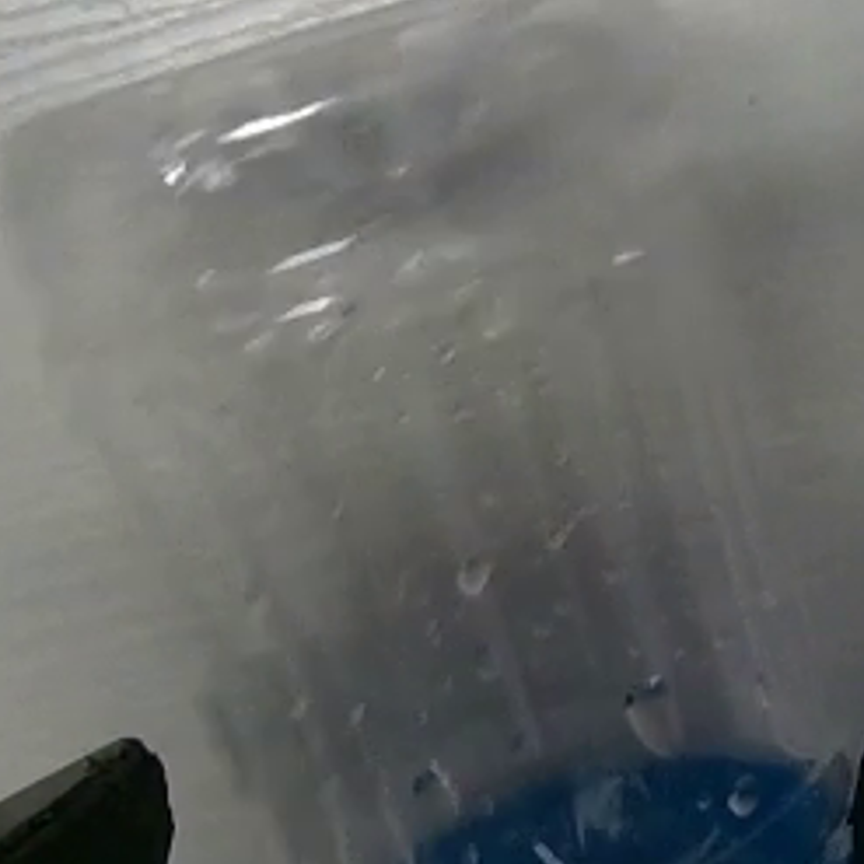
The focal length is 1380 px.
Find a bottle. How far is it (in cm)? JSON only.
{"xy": [393, 344], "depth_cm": 16.6}
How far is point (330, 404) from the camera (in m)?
0.169
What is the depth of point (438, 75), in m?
0.155
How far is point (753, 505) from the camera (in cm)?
17.4
